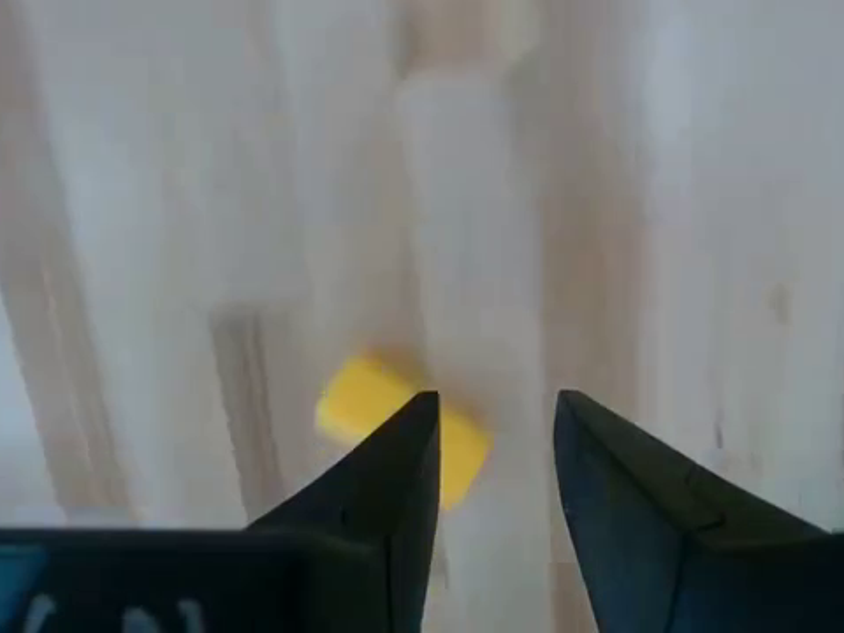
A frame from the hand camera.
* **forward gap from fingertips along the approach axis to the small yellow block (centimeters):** 10
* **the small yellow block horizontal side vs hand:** left
